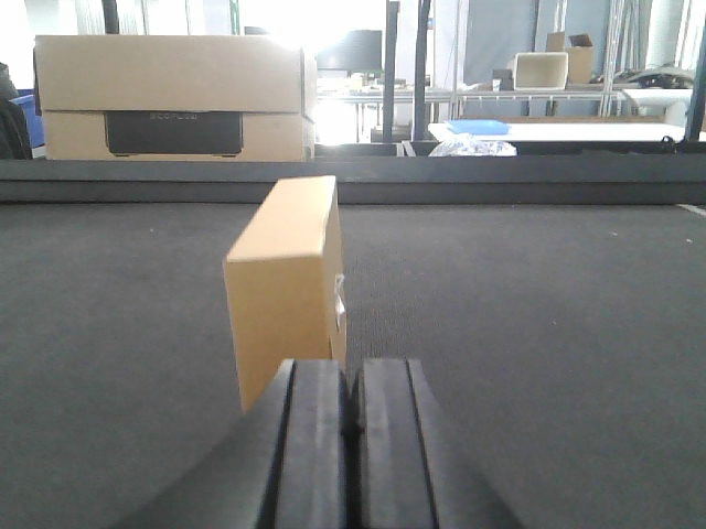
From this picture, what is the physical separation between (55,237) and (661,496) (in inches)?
31.59

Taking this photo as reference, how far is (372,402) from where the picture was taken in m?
0.10

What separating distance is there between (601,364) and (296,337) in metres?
0.30

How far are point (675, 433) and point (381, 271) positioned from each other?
14.23 inches

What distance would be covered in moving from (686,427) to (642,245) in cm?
43.9

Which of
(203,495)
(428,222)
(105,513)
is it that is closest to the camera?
(203,495)

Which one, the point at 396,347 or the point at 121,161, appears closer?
the point at 396,347

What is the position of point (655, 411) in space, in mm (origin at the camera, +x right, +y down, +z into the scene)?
(231, 127, 407)

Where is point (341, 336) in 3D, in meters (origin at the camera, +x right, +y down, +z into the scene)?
(-0.001, 0.074, 0.418)

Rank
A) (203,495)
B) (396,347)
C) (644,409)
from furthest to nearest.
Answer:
(396,347)
(644,409)
(203,495)

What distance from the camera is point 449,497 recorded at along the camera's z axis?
0.08 metres

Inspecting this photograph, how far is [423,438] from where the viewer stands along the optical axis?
3.57 inches

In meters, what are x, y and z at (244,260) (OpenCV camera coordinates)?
(-0.053, 0.011, 0.294)

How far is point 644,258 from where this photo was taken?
716 millimetres

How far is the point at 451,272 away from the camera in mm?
673

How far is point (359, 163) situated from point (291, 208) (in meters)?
0.62

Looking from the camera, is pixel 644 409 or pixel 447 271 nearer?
pixel 644 409

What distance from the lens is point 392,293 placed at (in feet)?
2.02

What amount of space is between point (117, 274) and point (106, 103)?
419 mm

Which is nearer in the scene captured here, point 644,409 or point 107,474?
point 107,474

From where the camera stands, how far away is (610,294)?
0.61 meters

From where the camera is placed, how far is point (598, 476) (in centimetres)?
34.4

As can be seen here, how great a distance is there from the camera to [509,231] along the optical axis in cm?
83.4
